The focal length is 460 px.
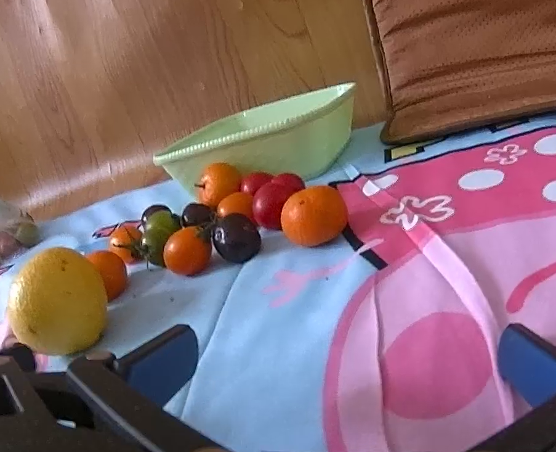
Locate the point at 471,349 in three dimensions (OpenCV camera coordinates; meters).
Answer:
(0.066, 0.044, 0.146)

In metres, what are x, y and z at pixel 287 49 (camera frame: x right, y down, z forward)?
(0.007, -0.204, 0.509)

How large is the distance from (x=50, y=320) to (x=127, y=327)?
0.158 feet

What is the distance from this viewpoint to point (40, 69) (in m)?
0.587

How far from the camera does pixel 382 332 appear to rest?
0.174m

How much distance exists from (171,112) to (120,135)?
91mm

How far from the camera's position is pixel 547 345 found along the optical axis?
9.9cm

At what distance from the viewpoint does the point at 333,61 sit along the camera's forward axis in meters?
0.504

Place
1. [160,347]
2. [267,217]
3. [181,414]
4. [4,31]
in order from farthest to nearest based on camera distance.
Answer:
[4,31] → [267,217] → [181,414] → [160,347]

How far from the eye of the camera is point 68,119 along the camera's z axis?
61.8 cm

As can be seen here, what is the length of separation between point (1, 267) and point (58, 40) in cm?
31.1

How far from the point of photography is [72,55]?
1.844 feet

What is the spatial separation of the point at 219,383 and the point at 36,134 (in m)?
0.621

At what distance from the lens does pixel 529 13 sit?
15.75 inches

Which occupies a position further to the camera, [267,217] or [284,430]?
[267,217]

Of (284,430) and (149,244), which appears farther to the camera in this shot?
(149,244)

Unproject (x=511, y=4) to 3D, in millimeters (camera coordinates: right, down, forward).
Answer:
(239, -237, 400)

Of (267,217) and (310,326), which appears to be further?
(267,217)

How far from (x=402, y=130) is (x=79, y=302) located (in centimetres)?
29.0

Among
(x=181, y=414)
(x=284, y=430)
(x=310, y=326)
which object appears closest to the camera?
(x=284, y=430)

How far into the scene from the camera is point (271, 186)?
30.1 centimetres

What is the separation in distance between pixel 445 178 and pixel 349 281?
109 mm

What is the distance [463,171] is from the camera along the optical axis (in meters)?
0.275
